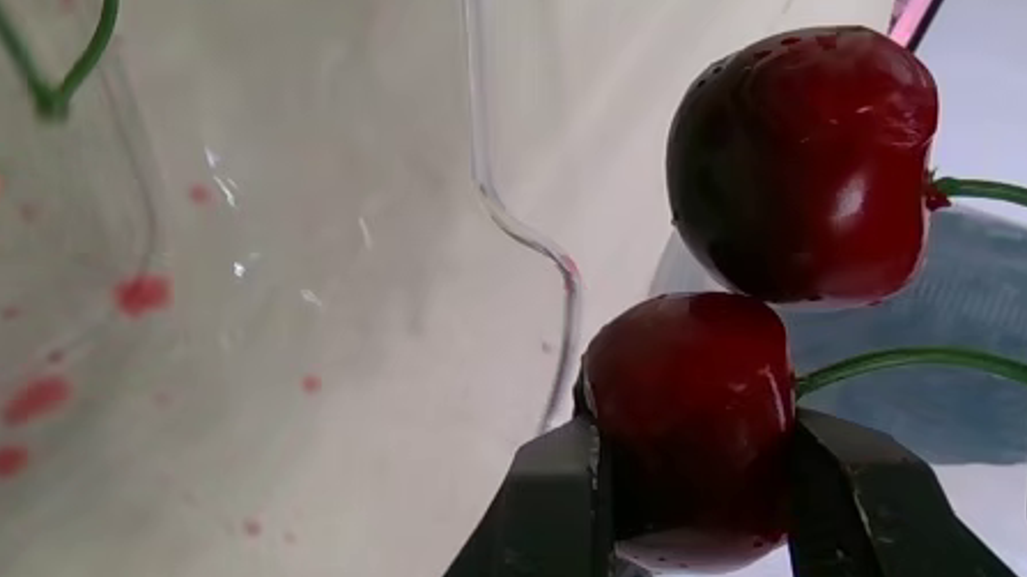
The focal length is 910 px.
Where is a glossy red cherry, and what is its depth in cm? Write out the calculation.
Location: (802, 139)
Edge pixels: (801, 31), (801, 299)
Size in pixels = 299 - 31 = 268 px
Real size ≈ 2.8 cm
Distance = focal length × real size / size in pixels = 910 × 2.8 / 268 = 9.5 cm
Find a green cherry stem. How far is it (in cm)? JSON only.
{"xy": [51, 99], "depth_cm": 13.6}
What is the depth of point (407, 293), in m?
0.245
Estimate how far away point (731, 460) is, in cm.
9.2
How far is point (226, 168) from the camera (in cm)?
17.3
